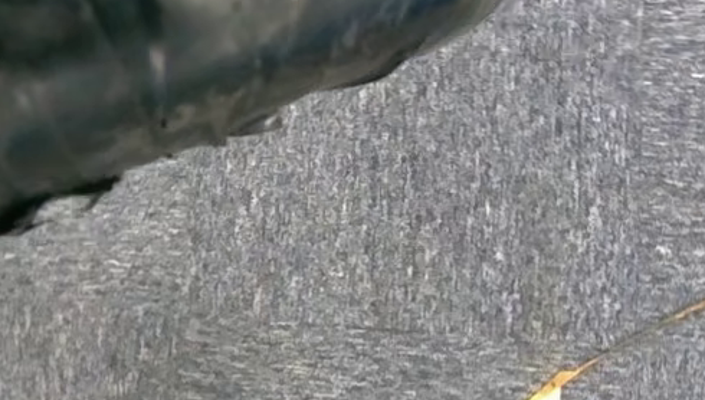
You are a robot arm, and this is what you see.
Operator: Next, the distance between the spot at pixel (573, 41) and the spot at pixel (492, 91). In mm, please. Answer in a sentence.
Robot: Measured in 3D, the distance from the spot at pixel (573, 41) to the spot at pixel (492, 91) is 89 mm.
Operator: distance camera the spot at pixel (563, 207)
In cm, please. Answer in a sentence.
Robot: The depth of the spot at pixel (563, 207) is 55 cm.
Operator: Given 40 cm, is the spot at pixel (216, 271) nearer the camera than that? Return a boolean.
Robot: false
